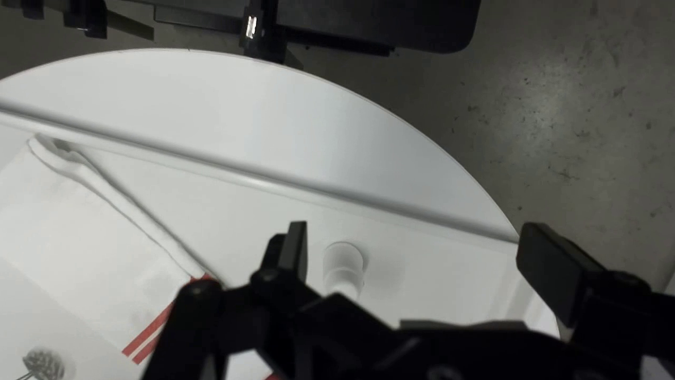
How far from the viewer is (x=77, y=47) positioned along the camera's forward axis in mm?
1057

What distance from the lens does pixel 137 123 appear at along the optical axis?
1.286 ft

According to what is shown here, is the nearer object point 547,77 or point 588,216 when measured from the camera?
point 547,77

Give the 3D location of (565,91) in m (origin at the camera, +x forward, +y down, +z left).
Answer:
(1.020, -0.257, -0.597)

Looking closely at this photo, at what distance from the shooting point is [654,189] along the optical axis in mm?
1077

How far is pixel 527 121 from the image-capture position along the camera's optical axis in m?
1.04

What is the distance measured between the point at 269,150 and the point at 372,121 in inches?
4.27

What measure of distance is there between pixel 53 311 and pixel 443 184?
45.6cm

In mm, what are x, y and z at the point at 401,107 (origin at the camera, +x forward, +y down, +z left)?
(1039, -221, -170)

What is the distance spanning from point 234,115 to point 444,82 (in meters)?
0.77

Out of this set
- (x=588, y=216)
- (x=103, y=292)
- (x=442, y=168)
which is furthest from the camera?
(x=588, y=216)

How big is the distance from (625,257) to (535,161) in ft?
1.32

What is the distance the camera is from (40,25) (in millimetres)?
1042

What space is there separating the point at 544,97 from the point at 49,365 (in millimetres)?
1142

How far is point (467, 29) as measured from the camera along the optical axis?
1.215ft

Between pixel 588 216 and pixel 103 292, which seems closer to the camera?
pixel 103 292

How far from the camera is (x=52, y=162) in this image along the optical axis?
0.39 meters

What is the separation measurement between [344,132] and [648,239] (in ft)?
3.79

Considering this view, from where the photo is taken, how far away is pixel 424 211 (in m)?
0.41

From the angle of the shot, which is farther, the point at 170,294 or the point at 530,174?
the point at 530,174

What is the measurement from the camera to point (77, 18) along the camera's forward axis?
0.40 meters

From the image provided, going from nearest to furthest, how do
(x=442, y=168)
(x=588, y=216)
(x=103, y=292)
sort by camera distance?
(x=442, y=168) → (x=103, y=292) → (x=588, y=216)

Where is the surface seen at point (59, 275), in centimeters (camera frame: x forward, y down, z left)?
(42.2, 9.3, 30.2)
